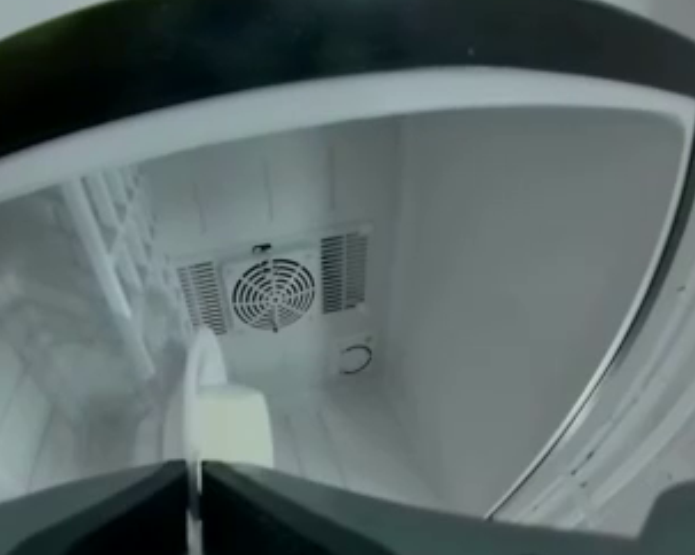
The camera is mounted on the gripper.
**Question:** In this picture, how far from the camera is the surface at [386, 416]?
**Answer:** 42.0cm

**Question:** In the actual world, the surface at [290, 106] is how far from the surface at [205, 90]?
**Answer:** 1.6cm

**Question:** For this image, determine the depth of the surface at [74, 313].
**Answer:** 25.1cm

